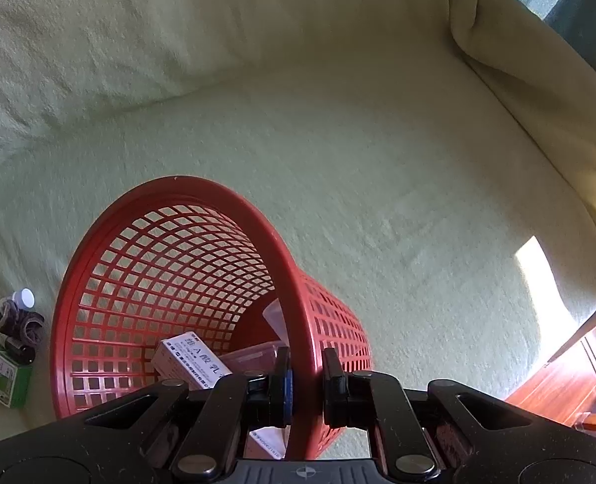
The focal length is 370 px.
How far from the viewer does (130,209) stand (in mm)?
181

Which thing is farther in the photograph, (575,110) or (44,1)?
(575,110)

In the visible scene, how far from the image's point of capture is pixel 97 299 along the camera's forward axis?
8.12 inches

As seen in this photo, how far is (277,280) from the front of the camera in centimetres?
12.3

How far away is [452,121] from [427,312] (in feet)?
1.01

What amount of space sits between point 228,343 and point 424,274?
239 mm

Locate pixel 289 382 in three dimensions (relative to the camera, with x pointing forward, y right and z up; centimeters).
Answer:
(9.9, -0.2, -3.9)

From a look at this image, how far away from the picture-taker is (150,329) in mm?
234

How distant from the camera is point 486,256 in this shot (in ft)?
1.37

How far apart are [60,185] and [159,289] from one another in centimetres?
31.3

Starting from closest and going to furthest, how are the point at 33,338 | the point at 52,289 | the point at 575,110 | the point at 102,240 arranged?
the point at 102,240 → the point at 33,338 → the point at 52,289 → the point at 575,110

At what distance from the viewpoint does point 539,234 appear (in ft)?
1.46

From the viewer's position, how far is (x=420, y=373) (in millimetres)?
360

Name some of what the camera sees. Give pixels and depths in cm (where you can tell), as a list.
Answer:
- white box (192, 362)
- red mesh basket (168, 283)
- pale green sofa cover (406, 198): 44.2 cm
- small white-capped bottle (24, 298): 34.5 cm

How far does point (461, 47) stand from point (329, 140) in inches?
14.42

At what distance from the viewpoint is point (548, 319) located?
1.312 feet

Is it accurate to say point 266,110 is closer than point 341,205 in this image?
No

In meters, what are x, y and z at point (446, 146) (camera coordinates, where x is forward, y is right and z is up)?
(0.489, 0.210, 0.140)
